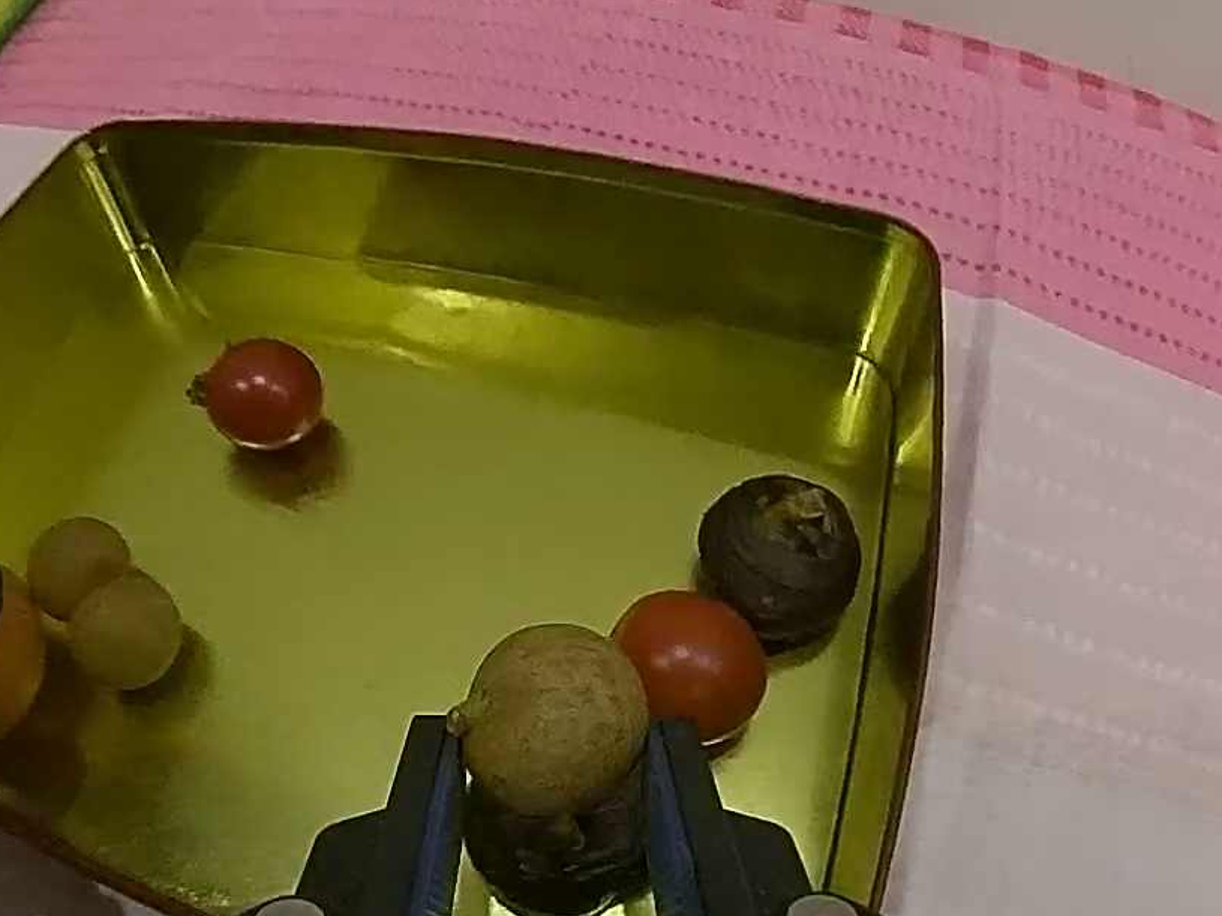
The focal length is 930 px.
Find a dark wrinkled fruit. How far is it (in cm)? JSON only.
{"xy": [775, 543], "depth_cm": 17.9}
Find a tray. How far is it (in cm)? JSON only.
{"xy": [551, 348], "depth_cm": 23.8}
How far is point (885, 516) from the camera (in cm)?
20.3
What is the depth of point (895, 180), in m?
0.270
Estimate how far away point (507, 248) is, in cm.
23.8
